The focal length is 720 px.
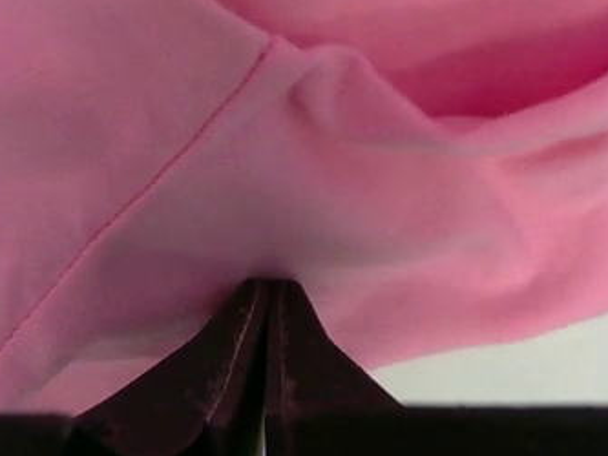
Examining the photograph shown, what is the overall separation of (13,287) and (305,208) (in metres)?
0.058

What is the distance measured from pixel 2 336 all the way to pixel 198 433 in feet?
0.288

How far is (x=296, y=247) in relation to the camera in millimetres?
138

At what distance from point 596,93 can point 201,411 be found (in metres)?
0.091

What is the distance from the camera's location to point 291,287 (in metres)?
0.137

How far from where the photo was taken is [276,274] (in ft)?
0.470

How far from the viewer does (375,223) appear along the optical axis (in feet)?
0.447

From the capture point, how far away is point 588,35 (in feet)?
0.411

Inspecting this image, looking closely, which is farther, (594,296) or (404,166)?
(594,296)

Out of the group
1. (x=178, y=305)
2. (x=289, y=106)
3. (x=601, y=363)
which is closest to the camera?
(x=289, y=106)

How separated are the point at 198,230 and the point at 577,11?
0.077 m

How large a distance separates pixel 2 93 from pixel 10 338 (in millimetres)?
55

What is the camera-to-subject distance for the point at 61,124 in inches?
4.59

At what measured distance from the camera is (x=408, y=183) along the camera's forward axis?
5.24 inches

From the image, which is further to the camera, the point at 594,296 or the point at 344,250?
the point at 594,296

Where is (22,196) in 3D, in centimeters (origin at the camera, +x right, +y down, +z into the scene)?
(-4.9, -0.6, 12.4)

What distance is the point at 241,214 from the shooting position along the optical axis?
0.131m

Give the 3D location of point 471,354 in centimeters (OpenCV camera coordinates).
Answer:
(4.3, 3.2, 18.2)

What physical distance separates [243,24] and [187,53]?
1.0 cm

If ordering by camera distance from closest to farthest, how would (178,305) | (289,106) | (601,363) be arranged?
1. (289,106)
2. (178,305)
3. (601,363)

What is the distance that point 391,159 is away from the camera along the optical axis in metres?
0.130

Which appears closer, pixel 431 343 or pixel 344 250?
pixel 344 250

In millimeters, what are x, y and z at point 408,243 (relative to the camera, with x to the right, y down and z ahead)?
(20, 3, 141)
